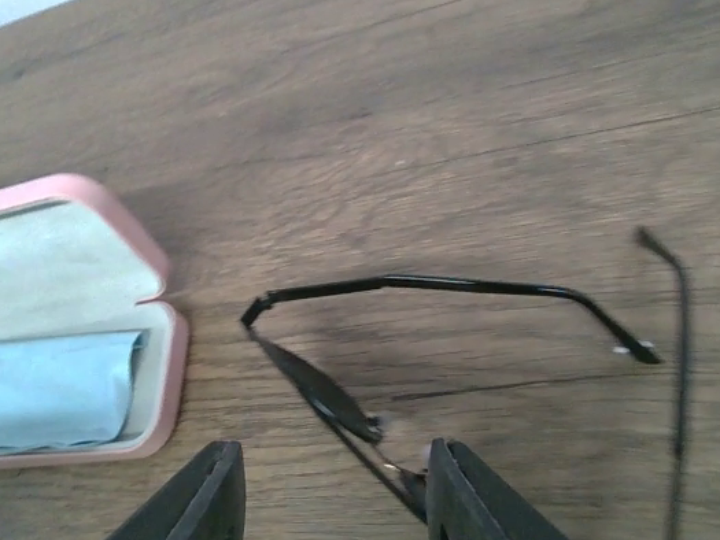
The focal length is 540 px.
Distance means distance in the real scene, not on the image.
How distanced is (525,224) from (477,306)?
1.67 inches

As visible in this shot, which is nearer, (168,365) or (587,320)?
(587,320)

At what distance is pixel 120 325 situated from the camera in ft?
0.806

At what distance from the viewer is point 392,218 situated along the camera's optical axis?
0.812 ft

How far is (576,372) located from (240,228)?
0.169 meters

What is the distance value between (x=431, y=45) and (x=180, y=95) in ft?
0.543

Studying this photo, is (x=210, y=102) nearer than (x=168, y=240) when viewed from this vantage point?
No

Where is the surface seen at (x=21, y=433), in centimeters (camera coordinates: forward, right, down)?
(23.7, -15.9, 7.7)

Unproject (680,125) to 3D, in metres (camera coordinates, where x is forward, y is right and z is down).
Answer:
(0.230, 0.133, -0.060)

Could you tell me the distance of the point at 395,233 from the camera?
0.243 meters

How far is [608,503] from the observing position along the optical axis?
0.168 m

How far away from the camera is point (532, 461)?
18.0 centimetres

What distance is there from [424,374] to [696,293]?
0.326ft

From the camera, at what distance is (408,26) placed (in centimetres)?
31.6

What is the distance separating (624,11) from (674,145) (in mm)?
90

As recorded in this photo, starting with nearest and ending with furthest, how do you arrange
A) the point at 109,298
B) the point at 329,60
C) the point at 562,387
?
1. the point at 562,387
2. the point at 109,298
3. the point at 329,60

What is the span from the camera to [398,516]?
0.598 ft

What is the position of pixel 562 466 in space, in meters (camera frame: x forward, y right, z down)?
(0.177, 0.066, 0.065)

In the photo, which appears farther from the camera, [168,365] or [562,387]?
[168,365]

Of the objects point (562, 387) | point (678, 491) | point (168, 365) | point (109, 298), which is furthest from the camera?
point (109, 298)

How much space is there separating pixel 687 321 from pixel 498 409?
7.1cm

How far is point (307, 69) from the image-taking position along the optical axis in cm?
32.3

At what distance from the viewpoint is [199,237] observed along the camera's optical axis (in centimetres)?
27.6
